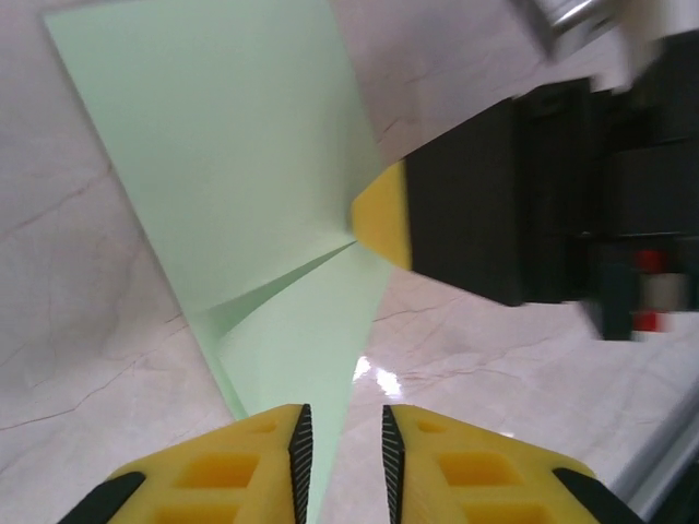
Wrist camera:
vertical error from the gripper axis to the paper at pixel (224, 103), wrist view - Up by 57 millimetres.
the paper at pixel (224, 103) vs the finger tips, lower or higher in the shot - Higher.
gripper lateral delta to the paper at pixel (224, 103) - Left by 42 millimetres.
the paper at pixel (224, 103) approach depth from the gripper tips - 89 millimetres.
